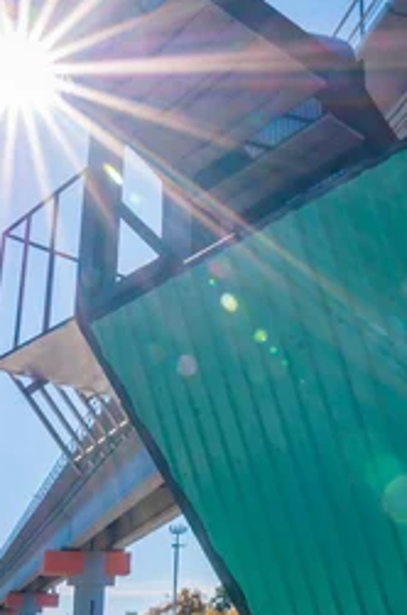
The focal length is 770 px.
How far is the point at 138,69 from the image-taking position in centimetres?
753

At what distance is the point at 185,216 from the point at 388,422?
10.2 ft

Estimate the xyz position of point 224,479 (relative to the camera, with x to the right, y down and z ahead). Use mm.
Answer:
(133, 1064, 4676)

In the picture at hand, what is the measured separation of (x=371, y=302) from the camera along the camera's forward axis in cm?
412

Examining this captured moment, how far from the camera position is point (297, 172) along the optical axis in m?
6.96

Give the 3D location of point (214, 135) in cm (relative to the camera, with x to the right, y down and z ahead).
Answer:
(14, -162, 765)

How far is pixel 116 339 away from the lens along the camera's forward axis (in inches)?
211

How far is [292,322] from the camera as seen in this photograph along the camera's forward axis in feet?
14.4

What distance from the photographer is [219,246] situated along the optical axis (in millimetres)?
4689

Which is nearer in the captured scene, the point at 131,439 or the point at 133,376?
the point at 133,376

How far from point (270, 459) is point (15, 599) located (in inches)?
2232

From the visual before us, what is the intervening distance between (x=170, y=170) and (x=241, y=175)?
0.62m

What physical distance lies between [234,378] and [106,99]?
3.89 meters

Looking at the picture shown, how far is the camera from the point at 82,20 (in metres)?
7.71

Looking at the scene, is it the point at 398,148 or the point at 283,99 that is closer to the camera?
the point at 398,148

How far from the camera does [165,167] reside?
22.6ft

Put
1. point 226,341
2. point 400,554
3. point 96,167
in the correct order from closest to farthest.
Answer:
point 400,554 < point 226,341 < point 96,167

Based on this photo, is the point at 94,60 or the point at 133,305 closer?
the point at 133,305

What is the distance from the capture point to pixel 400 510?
12.8 ft

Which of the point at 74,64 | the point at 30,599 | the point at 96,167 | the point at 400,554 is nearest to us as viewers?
the point at 400,554

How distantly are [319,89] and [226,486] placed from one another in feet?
14.1

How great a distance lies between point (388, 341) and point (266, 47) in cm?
424

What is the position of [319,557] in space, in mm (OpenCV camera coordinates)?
(662, 1428, 4208)
